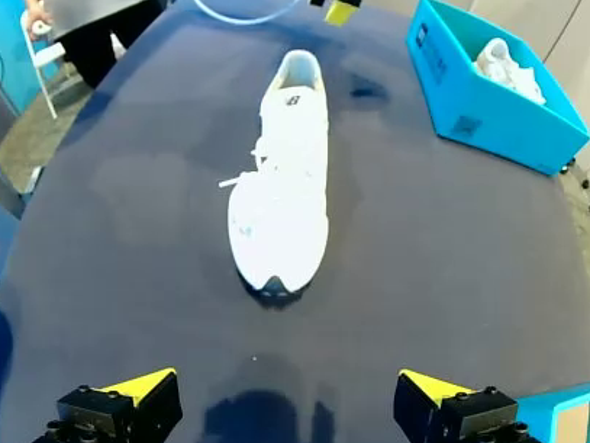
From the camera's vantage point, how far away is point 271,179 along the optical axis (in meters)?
0.275

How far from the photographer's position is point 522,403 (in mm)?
256

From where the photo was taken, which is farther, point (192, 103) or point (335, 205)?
point (192, 103)

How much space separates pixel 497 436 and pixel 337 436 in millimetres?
251

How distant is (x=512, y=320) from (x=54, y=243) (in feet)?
2.067

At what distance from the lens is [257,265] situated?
27.3cm

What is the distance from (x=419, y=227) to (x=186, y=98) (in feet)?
1.349

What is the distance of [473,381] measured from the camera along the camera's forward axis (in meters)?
0.279

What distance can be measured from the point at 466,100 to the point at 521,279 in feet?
0.901

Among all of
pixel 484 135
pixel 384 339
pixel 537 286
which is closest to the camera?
pixel 384 339

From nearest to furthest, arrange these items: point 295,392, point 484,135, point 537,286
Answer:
point 295,392
point 537,286
point 484,135

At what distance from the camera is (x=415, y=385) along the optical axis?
0.280 ft

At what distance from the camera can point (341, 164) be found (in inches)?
16.05

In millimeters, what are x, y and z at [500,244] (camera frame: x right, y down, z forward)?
(300, 23, 372)

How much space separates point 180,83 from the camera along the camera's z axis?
482 mm

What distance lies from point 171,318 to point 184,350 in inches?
1.48

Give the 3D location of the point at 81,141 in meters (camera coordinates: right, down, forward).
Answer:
(-0.352, -0.148, 0.410)

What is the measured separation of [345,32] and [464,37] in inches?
12.06

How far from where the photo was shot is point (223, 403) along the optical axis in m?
0.257

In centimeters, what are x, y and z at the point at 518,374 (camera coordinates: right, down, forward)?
(29.6, 18.5, 28.2)

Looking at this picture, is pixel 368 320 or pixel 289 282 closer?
pixel 289 282

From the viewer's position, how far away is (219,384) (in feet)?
0.872
